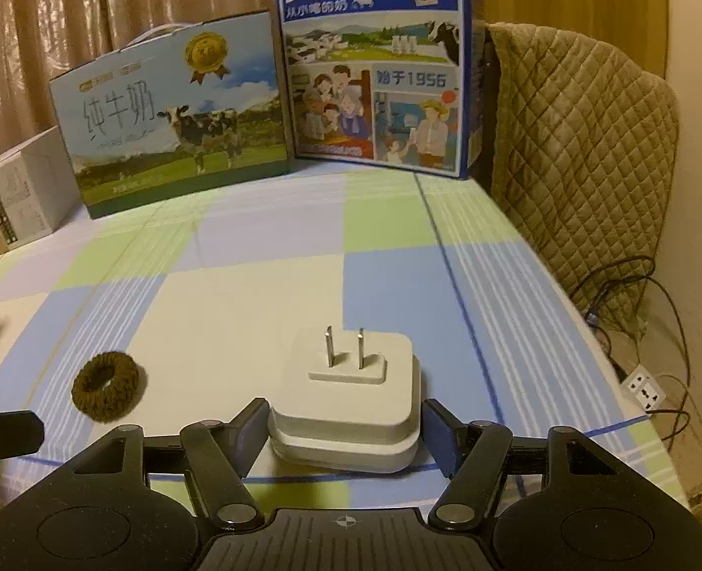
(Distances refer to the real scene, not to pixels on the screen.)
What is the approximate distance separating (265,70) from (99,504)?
407 millimetres

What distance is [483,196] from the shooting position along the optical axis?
358 mm

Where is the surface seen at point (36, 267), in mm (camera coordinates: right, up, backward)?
(-372, 31, -325)

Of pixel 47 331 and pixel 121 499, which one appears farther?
pixel 47 331

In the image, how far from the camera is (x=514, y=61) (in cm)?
38.3

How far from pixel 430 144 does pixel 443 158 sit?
0.021 m

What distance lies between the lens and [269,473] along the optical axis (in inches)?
5.89

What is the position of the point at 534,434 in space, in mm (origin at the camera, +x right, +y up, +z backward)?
(90, -70, -155)

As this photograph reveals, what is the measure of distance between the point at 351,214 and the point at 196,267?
0.473ft

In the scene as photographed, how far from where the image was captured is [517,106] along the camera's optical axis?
0.424m

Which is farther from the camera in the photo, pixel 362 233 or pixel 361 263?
pixel 362 233

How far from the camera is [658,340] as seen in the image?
0.563 meters

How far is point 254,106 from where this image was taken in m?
0.369

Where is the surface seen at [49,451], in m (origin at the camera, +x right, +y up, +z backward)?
(-0.181, -0.094, -0.150)

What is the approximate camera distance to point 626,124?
437mm

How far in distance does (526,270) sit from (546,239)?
1.082ft

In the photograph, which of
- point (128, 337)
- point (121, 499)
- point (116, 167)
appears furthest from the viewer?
point (116, 167)

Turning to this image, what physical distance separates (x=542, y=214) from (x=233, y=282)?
17.59 inches

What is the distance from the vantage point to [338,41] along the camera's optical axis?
35.1 centimetres

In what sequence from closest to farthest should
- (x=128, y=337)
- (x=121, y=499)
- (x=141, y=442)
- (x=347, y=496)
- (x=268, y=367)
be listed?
1. (x=121, y=499)
2. (x=141, y=442)
3. (x=347, y=496)
4. (x=268, y=367)
5. (x=128, y=337)

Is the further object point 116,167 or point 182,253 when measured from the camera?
point 116,167

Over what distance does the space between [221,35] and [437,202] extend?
0.289m

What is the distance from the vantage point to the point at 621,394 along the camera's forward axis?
164 millimetres
